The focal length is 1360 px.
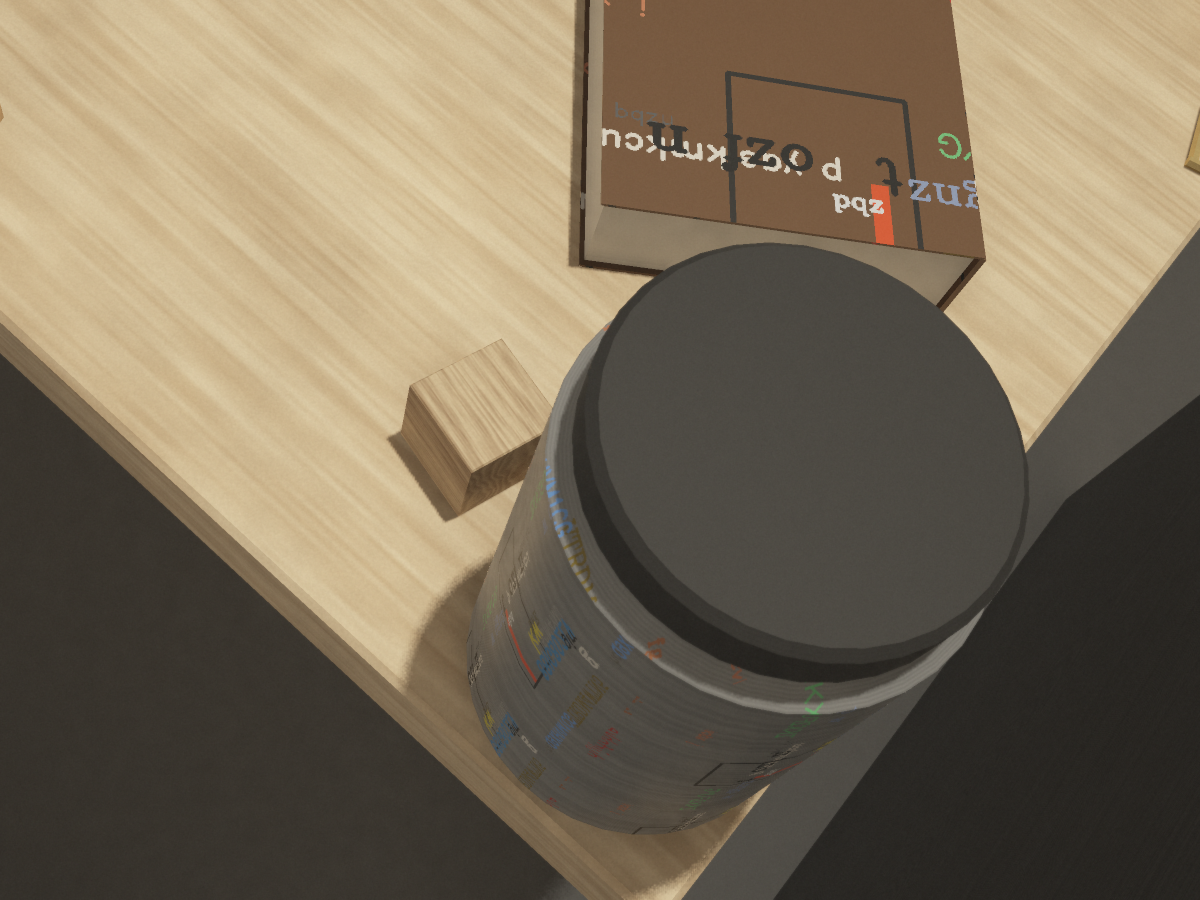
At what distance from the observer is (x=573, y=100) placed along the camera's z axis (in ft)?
1.444

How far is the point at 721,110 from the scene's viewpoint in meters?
0.409

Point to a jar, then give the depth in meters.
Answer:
[741,535], 0.226 meters

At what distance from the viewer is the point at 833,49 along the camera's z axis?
430mm

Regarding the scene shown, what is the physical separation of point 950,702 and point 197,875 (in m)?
0.668

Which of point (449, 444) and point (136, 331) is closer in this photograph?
point (449, 444)

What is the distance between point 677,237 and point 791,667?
7.99 inches

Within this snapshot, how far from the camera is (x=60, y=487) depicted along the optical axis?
4.138ft

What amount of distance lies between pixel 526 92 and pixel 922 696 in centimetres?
104.1

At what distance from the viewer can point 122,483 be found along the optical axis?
1276mm

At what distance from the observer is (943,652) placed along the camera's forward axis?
0.245m

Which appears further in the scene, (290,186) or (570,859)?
(290,186)

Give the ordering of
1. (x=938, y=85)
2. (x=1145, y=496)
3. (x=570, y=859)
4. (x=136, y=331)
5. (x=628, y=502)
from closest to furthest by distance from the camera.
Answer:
(x=628, y=502)
(x=570, y=859)
(x=136, y=331)
(x=938, y=85)
(x=1145, y=496)

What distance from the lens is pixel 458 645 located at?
352 mm

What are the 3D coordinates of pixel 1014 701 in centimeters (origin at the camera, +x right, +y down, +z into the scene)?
(30.8, 18.7, 100.9)

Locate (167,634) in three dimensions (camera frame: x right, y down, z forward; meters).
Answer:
(-0.390, 0.166, 1.223)

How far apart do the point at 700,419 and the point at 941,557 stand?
47 mm

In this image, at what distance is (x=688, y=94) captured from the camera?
40.9 cm
